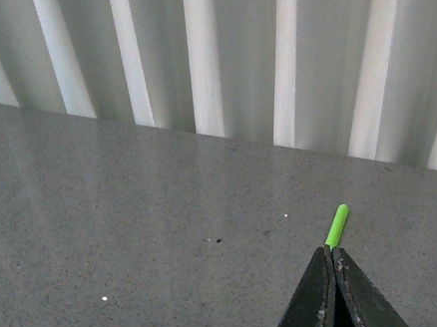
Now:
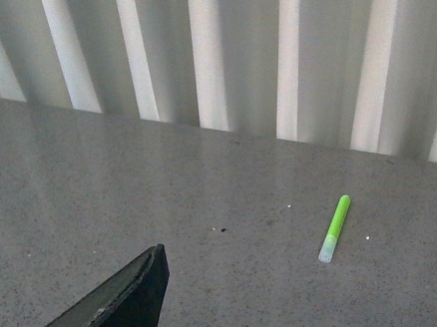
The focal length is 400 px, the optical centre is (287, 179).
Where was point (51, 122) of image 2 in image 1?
[44, 127]
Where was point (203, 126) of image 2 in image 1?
[198, 132]
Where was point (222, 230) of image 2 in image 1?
[218, 241]
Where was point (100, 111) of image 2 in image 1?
[94, 116]
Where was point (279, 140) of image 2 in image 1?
[276, 146]
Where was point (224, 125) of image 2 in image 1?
[221, 131]
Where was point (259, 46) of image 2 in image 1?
[256, 51]
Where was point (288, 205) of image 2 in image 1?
[285, 215]
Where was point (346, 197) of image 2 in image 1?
[344, 207]
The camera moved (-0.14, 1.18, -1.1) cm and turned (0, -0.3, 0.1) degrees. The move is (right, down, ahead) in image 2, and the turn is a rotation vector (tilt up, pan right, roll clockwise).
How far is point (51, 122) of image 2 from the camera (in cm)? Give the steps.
In image 1: (44, 127)
Lens distortion: small
Without the rotation = (44, 127) rotated by (0, 0.3, -0.1) degrees = (47, 128)
Shift in y = 128 − 122 = 6 px, too small to triangulate
Depth ≈ 78.5 cm
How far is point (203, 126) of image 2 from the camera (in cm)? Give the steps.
In image 1: (198, 132)
Lens distortion: small
Without the rotation = (198, 132) rotated by (0, 0.3, -0.1) degrees = (200, 132)
Shift in y = 132 − 126 = 6 px, too small to triangulate
Depth ≈ 78.4 cm
